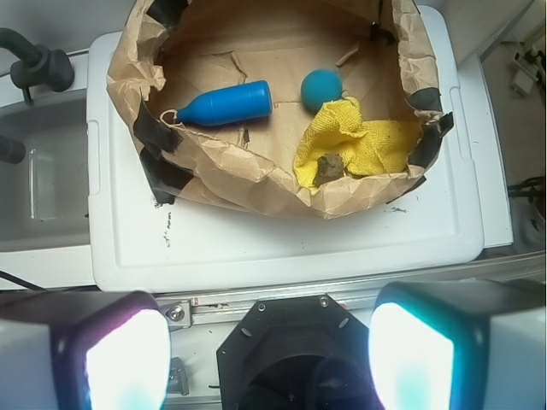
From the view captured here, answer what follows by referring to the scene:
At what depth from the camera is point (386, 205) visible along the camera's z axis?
29.2 cm

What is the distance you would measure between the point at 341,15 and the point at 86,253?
375 millimetres

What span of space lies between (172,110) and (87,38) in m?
0.160

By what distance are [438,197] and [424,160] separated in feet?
0.409

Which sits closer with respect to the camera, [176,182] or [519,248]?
[176,182]

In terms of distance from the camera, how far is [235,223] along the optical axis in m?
0.293

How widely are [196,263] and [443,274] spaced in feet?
0.849

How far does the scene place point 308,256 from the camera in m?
0.289

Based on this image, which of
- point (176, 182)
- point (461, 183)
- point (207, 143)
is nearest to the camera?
point (207, 143)

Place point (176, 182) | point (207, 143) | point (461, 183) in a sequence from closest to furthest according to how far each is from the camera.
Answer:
point (207, 143)
point (176, 182)
point (461, 183)

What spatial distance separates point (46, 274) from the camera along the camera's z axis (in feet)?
0.989

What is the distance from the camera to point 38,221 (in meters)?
0.314

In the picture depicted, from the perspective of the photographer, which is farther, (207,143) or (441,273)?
(441,273)

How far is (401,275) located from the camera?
0.940 ft

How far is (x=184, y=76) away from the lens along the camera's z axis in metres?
0.305

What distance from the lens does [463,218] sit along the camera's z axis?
28.8 centimetres

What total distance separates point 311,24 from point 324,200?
8.70 inches

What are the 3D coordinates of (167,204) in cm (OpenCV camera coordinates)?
(-9.8, -0.5, 29.6)

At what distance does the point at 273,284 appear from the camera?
0.946ft

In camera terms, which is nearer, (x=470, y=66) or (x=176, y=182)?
(x=176, y=182)

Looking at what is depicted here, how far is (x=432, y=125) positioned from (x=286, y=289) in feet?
0.639

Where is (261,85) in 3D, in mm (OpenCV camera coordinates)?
(2, -116, 262)

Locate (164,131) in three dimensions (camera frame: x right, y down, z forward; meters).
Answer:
(-0.067, -0.054, 0.196)
